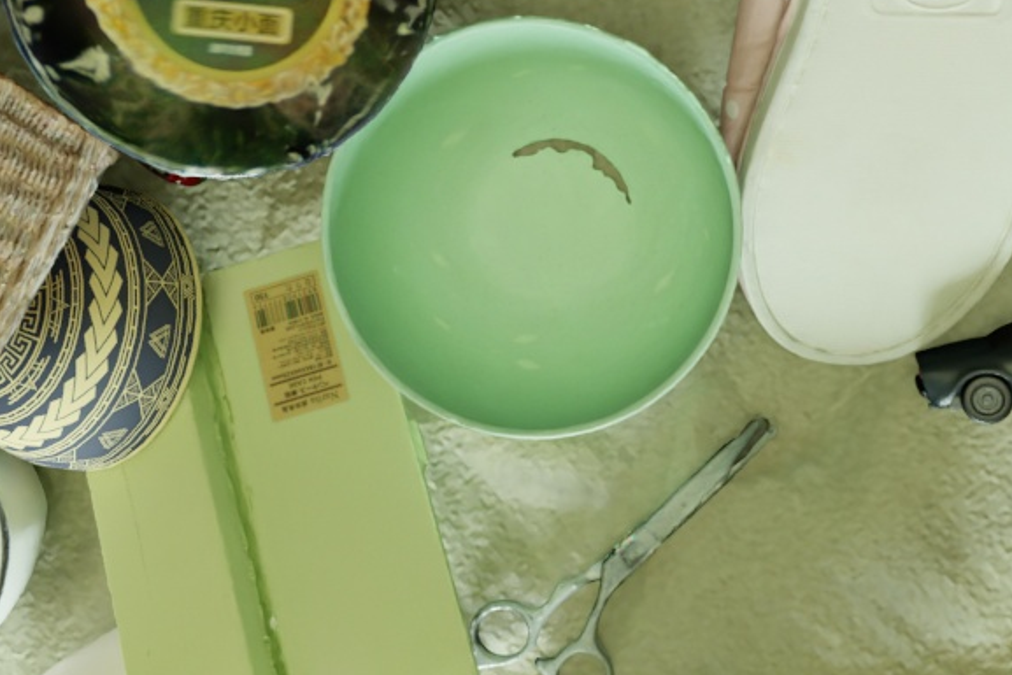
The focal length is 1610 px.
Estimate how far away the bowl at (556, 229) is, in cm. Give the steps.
Opposite edges: (529, 18), (529, 440)
Physical size ≈ 15.7 cm
Apparent size = 440 − 18 = 422 px
Distance from the camera = focal length × physical size ÷ apparent size = 1610 × 15.7 ÷ 422 = 59.9 cm
